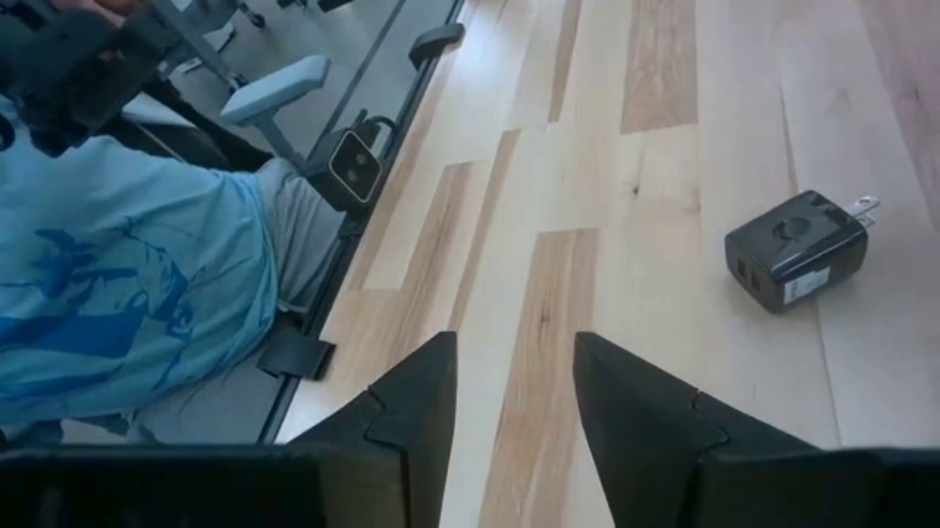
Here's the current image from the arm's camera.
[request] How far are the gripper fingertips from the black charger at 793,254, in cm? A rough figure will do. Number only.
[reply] 14
